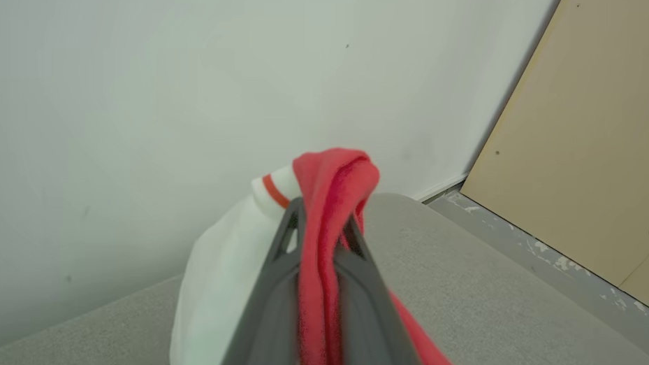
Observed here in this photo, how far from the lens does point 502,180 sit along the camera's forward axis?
1.246 meters

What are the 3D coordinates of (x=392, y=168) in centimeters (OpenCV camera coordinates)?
(17.7, -3.5, 89.2)

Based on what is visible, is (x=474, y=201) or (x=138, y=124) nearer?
(x=138, y=124)

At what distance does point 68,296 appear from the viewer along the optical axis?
0.422m

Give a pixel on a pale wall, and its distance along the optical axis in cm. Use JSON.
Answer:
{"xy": [71, 54], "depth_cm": 30.6}

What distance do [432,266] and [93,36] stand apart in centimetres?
47.4

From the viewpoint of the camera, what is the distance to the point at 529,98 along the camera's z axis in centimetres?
111.0

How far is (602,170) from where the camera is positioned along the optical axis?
1059mm

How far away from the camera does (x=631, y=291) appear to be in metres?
1.089

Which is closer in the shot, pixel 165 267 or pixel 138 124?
pixel 138 124

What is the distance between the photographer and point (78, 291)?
431 millimetres

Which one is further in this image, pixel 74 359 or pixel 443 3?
pixel 443 3

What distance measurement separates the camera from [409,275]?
43.6 centimetres

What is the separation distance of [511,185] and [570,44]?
48.0 centimetres

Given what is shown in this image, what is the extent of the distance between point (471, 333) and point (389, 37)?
0.510 meters

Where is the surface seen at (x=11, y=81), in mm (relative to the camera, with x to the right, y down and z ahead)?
(-278, -90, 282)

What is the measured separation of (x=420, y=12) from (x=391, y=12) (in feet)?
0.308

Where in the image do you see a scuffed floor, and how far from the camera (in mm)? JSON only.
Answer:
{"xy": [559, 261], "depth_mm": 1198}

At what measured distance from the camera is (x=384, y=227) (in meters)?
0.527
